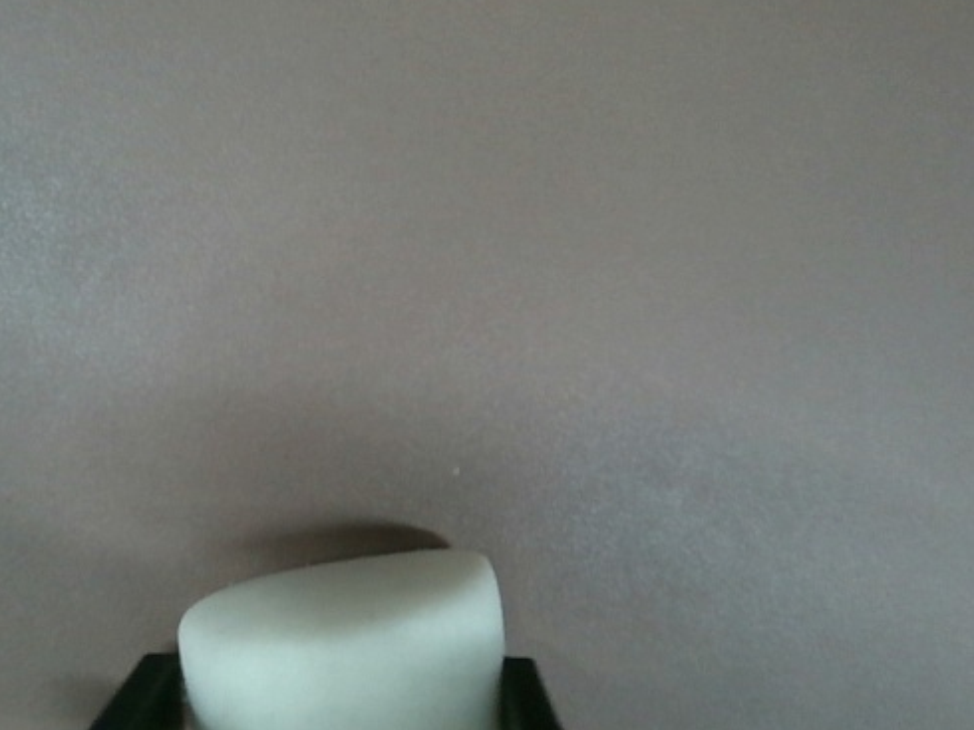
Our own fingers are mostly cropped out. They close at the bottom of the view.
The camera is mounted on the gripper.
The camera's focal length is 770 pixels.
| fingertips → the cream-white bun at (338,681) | 41 millimeters |
